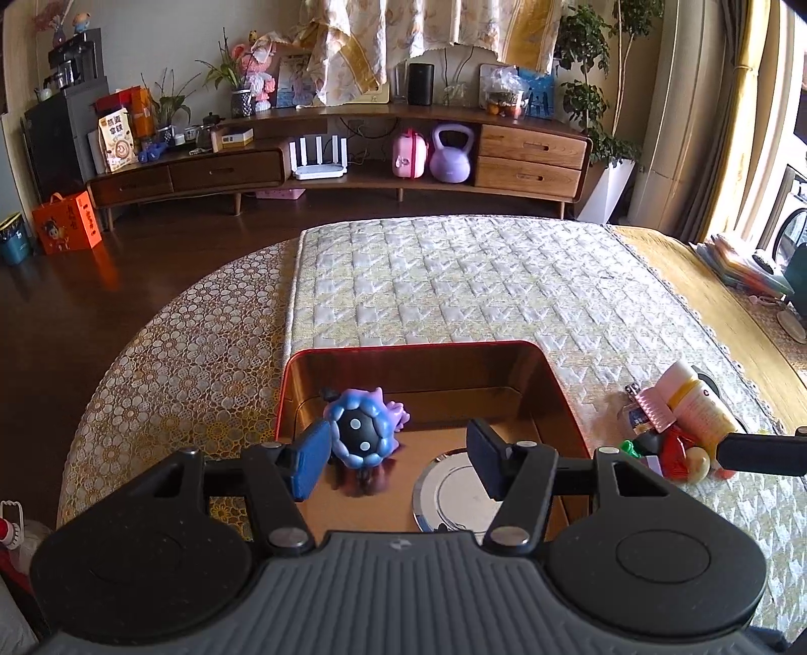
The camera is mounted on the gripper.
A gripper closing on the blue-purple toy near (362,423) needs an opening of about 1.9 inches.
